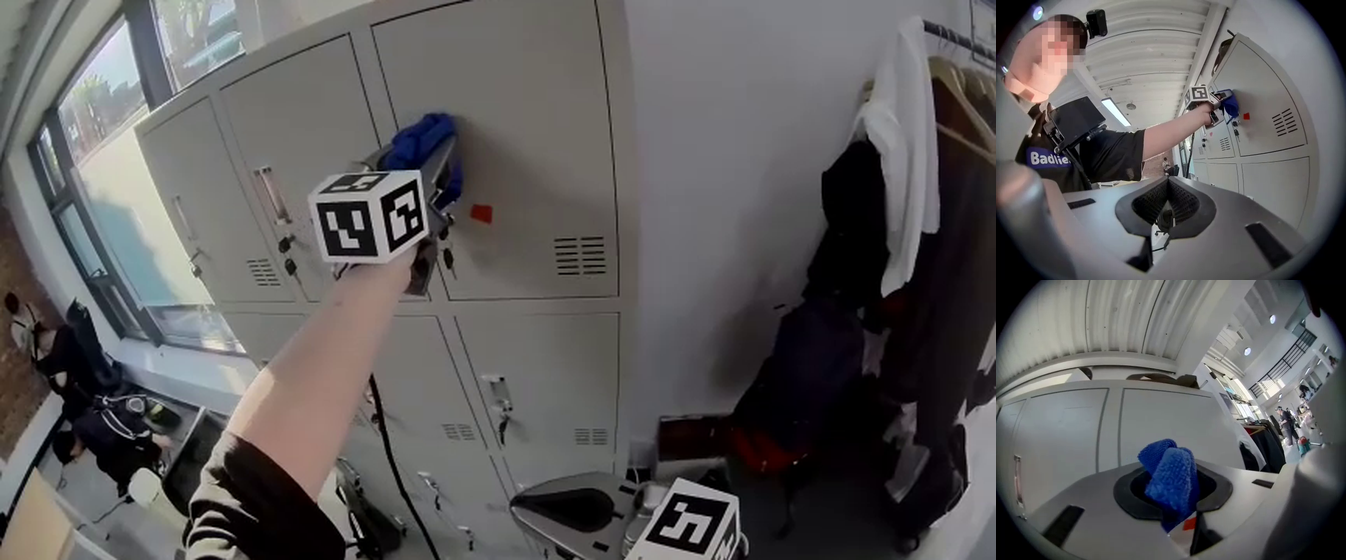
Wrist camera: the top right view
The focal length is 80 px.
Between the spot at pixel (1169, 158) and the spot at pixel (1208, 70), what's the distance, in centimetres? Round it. 351 cm
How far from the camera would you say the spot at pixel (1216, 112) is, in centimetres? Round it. 26 cm
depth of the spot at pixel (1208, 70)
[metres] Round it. 0.95 m
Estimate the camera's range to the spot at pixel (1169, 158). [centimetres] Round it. 381 cm
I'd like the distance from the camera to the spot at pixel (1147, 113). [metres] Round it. 2.45 m
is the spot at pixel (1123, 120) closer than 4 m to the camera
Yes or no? Yes
